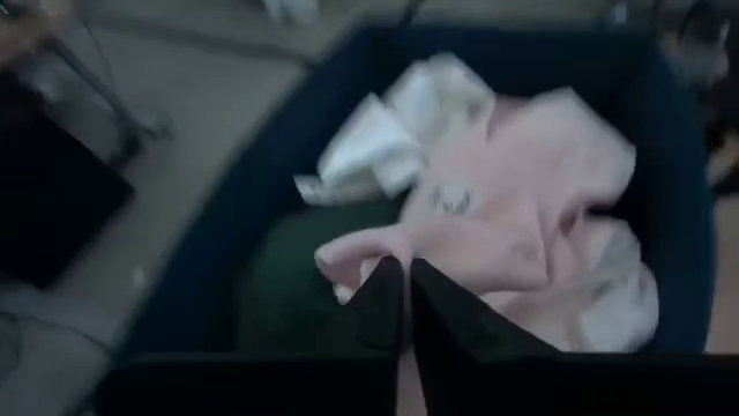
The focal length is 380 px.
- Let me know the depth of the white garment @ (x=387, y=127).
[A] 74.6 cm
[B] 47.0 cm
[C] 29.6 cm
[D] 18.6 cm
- [C] 29.6 cm
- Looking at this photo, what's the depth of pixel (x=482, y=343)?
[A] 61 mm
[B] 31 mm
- [A] 61 mm
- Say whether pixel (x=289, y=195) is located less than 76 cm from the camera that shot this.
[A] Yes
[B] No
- [A] Yes
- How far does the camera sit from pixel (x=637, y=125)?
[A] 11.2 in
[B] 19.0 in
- [A] 11.2 in
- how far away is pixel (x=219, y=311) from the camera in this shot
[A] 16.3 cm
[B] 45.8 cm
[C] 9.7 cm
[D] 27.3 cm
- [D] 27.3 cm
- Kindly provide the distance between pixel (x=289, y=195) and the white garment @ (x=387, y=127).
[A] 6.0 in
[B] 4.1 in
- [B] 4.1 in
